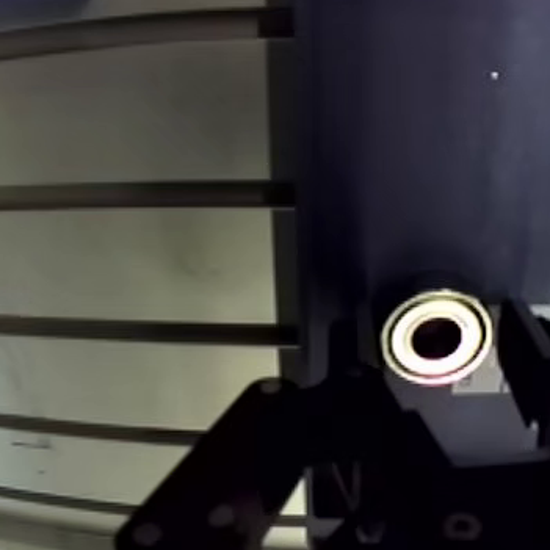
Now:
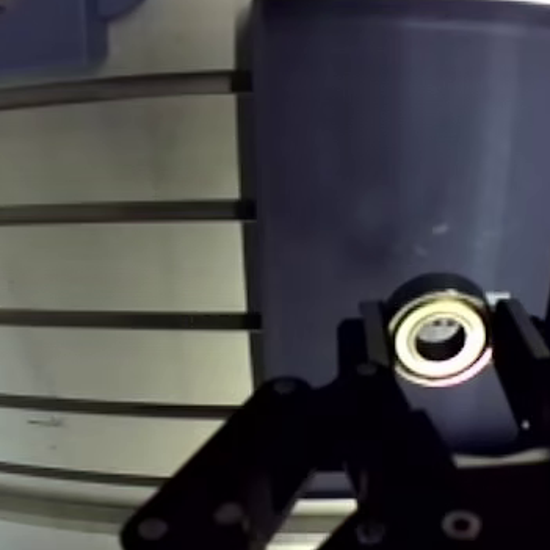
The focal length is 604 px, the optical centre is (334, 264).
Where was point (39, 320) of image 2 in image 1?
[19, 327]
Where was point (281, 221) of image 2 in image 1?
[327, 210]
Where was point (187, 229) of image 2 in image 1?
[201, 218]
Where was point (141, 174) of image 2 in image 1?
[142, 146]
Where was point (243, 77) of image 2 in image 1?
[279, 17]
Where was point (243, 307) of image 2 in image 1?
[273, 319]
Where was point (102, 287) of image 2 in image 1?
[93, 290]
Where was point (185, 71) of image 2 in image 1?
[201, 8]
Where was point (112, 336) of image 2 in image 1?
[107, 349]
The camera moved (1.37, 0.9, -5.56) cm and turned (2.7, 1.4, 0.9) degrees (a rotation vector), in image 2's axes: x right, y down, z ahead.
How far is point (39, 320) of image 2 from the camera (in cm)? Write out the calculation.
In image 1: (19, 327)
Lens distortion: too large to triangulate
Estimated depth ≈ 25.2 cm
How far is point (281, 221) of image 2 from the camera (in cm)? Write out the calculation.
In image 1: (327, 210)
Lens distortion: small
With the camera's turn undone = (327, 210) rotated by (-2.7, -1.4, -0.9) degrees = (312, 239)
Shift in x = 312 - 281 = 31 px
Pixels from centre = 312 - 334 = -22 px
Depth = (focal length × move right - pixels from centre × move ahead) / shift = (604 × 1.37 - (-22) × (-5.56)) / 31 = (827.48 - 122.32) / 31 = 705.16 / 31 = 22.7 cm
